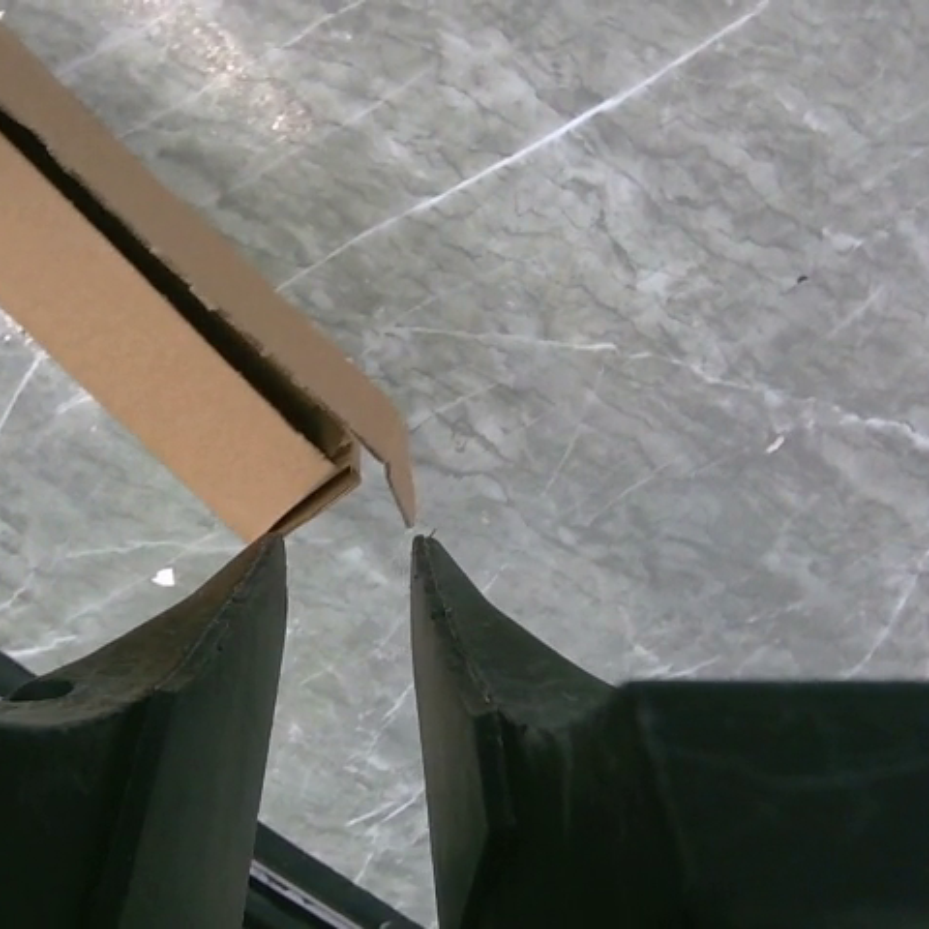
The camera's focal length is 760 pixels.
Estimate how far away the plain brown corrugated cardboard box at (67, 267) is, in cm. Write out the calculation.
Physical span: about 4.2 cm
Edges: (17, 320), (153, 180)
Span in the image = sqrt((153 - 17)^2 + (320 - 180)^2) = 195 px
Depth = focal length * physical span / span in the image = 760 * 4.2 / 195 = 16.4 cm
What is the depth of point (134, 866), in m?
0.065
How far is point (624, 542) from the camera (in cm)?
32.6
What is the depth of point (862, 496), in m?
0.325
